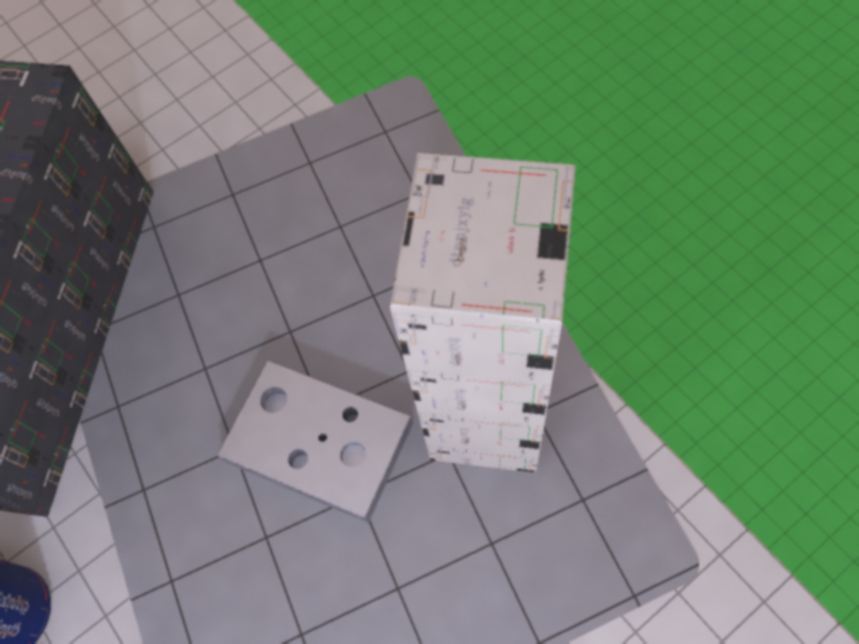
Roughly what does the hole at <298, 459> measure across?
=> 1.2 centimetres.
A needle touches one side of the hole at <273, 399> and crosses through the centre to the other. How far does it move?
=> 1.7 centimetres.
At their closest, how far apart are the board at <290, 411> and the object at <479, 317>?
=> 1.4 centimetres.
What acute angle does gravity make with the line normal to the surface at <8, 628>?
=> 90 deg.
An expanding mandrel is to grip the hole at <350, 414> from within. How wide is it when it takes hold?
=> 1.0 centimetres.
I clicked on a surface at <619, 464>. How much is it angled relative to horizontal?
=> 0 deg.
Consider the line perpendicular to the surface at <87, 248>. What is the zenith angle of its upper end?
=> 90 deg.
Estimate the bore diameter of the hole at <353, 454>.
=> 1.5 centimetres.
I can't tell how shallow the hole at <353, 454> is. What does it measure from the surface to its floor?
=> 0.7 centimetres.
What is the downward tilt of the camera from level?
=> 65 deg.
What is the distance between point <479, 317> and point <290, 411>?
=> 23.3 centimetres.
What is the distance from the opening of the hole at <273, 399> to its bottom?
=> 1.2 centimetres.
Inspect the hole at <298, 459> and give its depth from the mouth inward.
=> 1.3 centimetres.
